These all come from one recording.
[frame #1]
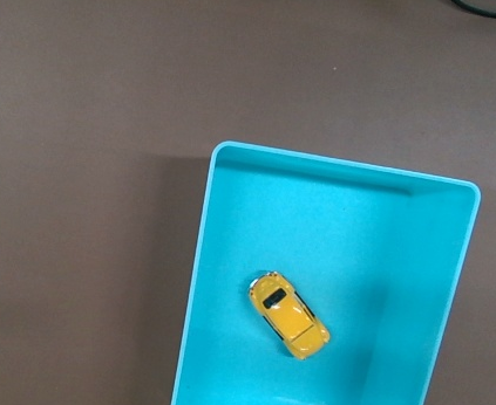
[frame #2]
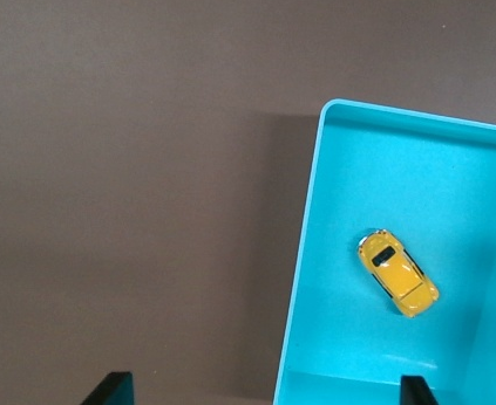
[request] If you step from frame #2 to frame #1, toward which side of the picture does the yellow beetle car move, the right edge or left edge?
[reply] left edge
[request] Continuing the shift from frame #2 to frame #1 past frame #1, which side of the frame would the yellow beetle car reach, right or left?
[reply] left
